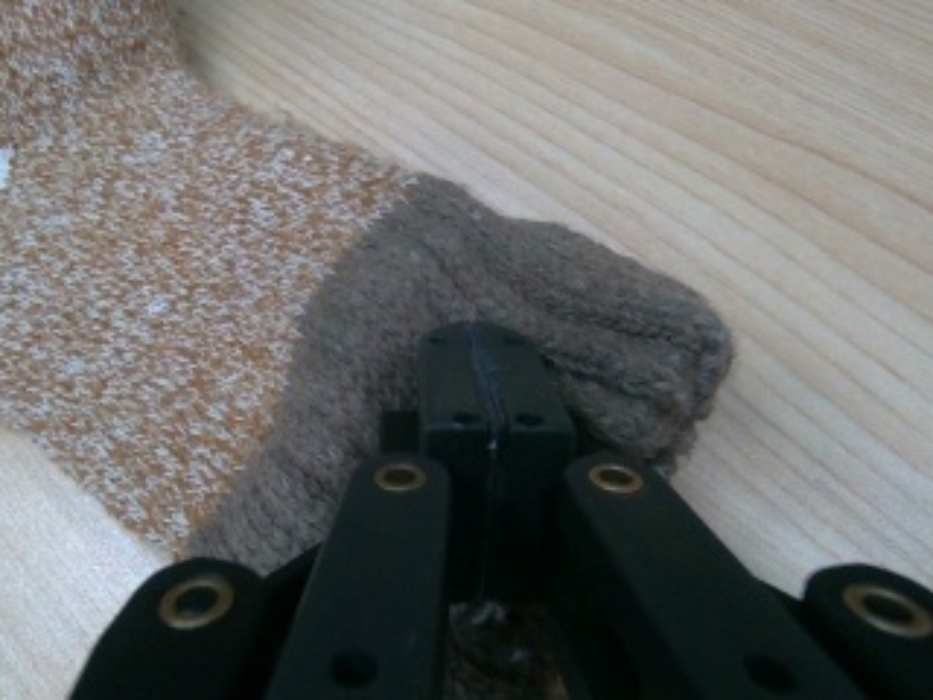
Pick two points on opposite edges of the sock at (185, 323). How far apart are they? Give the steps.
Real size: about 9.4 cm
Edge pixels: (94, 492), (295, 123)
Size in pixels = sqrt((295 - 94)^2 + (492 - 123)^2) = 420 px
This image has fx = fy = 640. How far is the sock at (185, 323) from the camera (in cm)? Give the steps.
Depth = focal length * real size / size in pixels = 640 * 9.4 / 420 = 14.3 cm
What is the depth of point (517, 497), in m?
0.079
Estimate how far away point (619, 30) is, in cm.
17.2
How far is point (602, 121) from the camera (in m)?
0.160
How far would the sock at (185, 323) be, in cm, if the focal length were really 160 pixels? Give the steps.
Depth = focal length * real size / size in pixels = 160 * 9.4 / 420 = 3.6 cm
